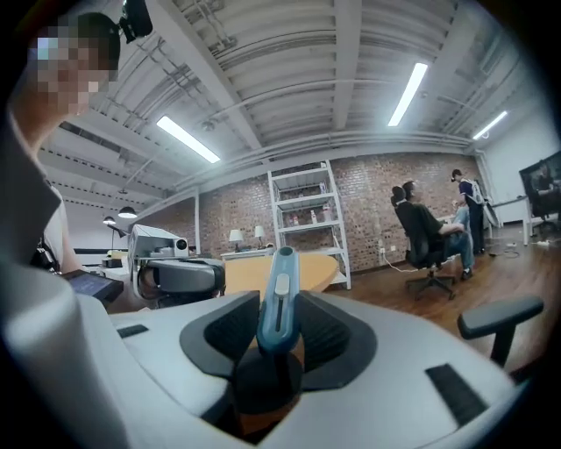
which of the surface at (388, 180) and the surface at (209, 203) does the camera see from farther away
The surface at (209, 203) is further.

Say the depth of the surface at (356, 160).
Somewhere near 2.44 meters.

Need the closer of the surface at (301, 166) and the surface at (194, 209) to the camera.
Closer: the surface at (301, 166)

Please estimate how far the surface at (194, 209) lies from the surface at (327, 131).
That's roughly 3.83 meters.

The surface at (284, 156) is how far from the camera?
It's roughly 2.83 meters from the lens.

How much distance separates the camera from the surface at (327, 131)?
Somewhere near 2.49 meters.

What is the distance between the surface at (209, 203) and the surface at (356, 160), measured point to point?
It comes to 3.62 meters.

